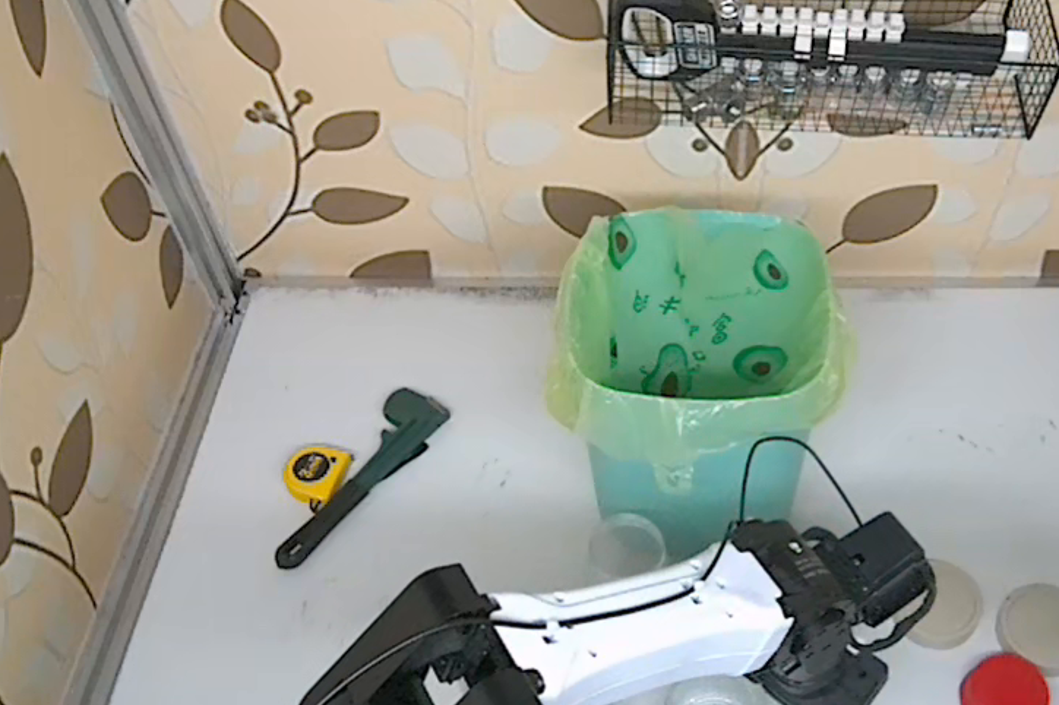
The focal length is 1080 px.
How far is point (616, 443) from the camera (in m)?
0.811
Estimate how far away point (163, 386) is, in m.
1.172
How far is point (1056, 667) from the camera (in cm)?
91.6
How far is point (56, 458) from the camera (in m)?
0.957
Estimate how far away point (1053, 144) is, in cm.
111.9
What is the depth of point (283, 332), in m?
1.220
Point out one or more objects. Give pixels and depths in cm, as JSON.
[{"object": "red jar lid", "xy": [1005, 696], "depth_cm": 90.0}, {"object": "black socket set rail", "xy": [682, 29], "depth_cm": 84.0}, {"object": "yellow tape measure", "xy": [312, 473], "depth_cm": 103.6}]
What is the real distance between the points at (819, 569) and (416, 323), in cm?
71.1
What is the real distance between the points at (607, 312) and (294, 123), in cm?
42.3
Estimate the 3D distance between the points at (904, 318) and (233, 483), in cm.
73.9
